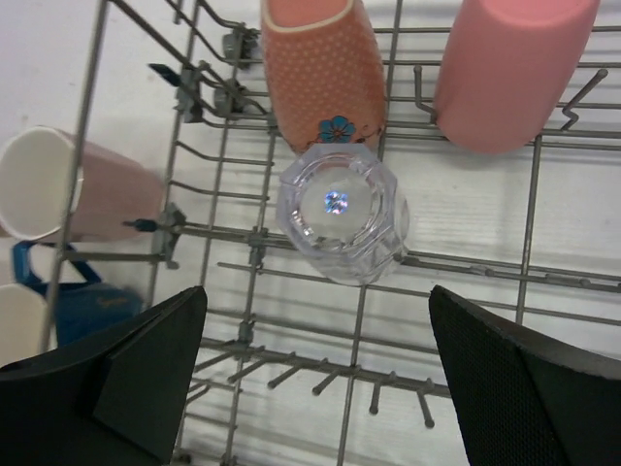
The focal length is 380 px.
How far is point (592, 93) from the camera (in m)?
0.286
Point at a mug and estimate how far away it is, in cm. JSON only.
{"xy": [89, 306], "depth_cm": 29.4}
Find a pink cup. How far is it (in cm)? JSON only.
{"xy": [514, 50], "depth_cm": 17.6}
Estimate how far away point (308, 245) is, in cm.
20.2
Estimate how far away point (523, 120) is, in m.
0.221
